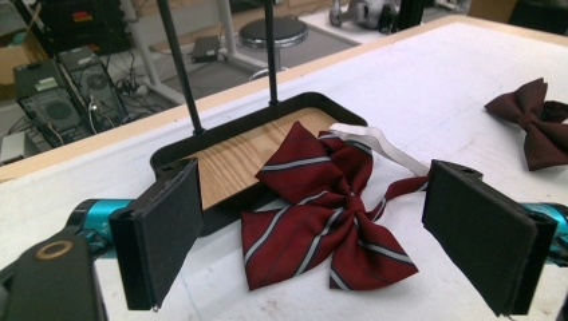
Is the spot at column 125, row 110 set back farther from the camera than the spot at column 405, row 194? Reply YES or NO.
Answer: YES.
Which one is closer up, the spot at column 212, row 34 or the spot at column 200, row 102?
Answer: spot at column 200, row 102
I want to know how far the spot at column 125, row 110 is from the spot at column 501, row 174. I need it in m.
Answer: 1.638
